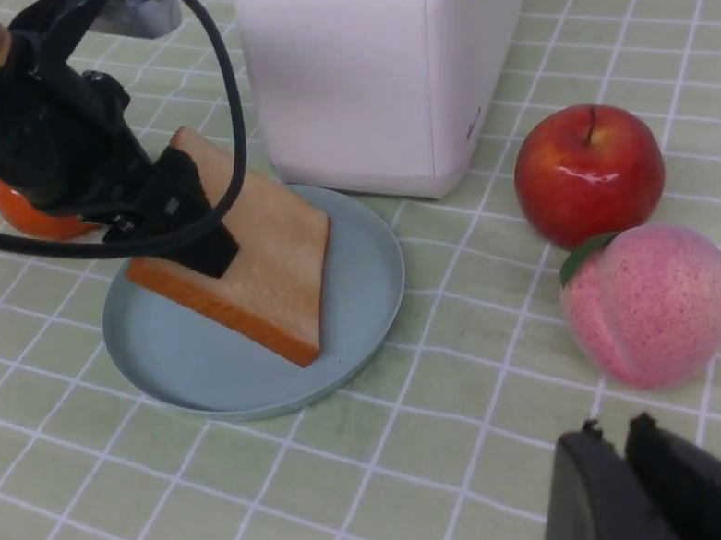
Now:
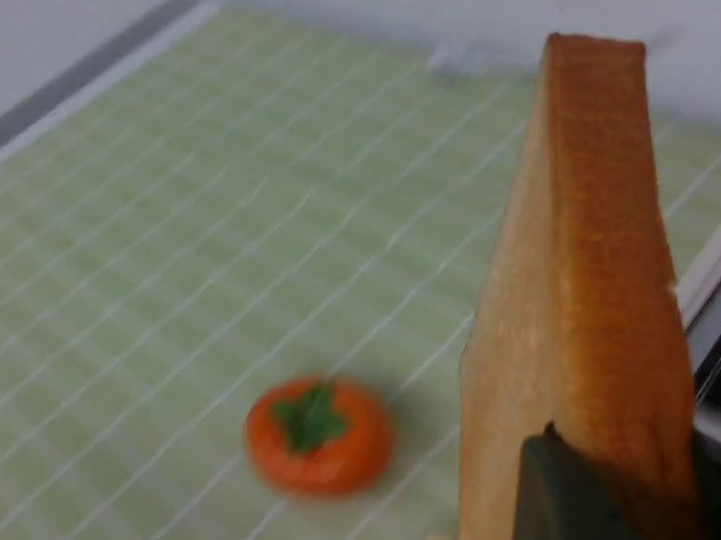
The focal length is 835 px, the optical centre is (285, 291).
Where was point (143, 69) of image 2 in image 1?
out of view
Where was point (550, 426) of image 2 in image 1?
on the gripper
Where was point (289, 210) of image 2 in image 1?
hidden
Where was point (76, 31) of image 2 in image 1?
out of view
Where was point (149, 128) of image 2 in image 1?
out of view
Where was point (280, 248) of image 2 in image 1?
hidden
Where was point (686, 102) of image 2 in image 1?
out of view
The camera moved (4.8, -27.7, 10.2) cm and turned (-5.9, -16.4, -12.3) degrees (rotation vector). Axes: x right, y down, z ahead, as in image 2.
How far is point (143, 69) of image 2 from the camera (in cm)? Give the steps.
In image 1: out of view, so can't triangulate
Depth by eye ≈ 97.2 cm
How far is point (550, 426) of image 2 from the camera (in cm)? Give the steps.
In image 1: it moves with the camera, so can't triangulate
Depth by eye ≈ 10.7 cm
